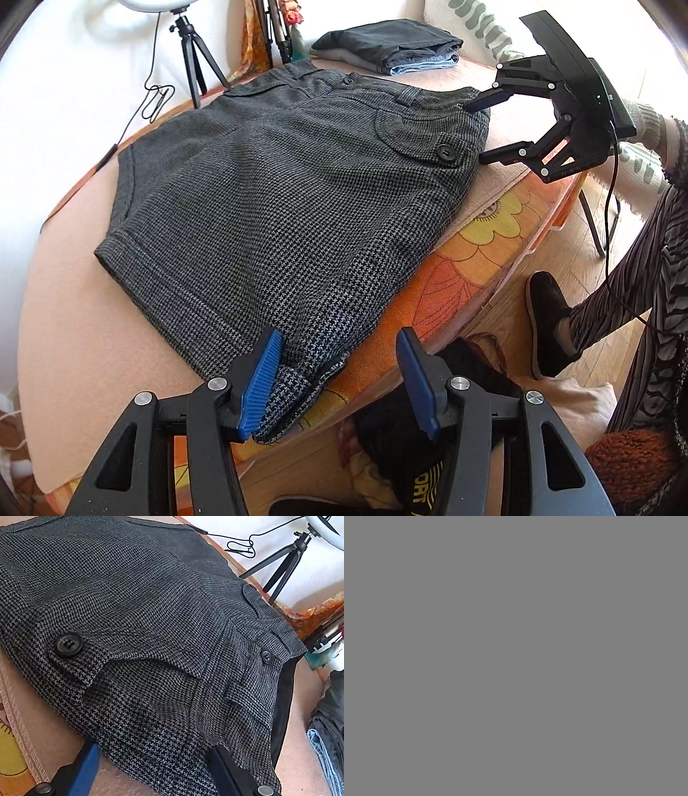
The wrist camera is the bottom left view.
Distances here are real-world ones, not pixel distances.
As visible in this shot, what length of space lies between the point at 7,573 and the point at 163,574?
0.521ft

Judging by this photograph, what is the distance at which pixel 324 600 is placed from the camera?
0.447m

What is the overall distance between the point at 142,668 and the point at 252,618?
198 millimetres

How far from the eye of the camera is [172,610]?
0.211 meters

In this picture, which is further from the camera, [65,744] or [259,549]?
[259,549]

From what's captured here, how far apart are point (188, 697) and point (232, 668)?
60 millimetres

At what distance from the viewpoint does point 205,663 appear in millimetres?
192

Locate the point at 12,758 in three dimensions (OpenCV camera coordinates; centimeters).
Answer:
(-8.7, 5.4, 8.6)

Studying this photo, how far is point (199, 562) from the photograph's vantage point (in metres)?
0.331

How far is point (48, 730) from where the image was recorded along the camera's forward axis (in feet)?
0.349

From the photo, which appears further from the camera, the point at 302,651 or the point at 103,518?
the point at 302,651

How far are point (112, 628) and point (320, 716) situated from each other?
0.272m

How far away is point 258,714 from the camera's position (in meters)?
0.179

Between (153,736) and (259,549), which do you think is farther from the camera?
(259,549)

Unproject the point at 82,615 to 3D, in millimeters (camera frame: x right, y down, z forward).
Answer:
(-64, -31, 148)

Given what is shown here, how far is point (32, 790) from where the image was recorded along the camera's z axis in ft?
0.195

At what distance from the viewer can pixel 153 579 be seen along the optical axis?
0.219 meters

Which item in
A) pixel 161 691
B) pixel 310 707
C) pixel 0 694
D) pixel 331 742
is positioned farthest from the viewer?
pixel 310 707

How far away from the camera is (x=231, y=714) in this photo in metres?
0.173

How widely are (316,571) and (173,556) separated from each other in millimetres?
420

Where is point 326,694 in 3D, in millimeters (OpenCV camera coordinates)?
(241, 49, 273)

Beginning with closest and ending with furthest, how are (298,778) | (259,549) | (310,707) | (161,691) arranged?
1. (161,691)
2. (298,778)
3. (310,707)
4. (259,549)

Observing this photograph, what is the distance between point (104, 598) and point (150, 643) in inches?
2.23
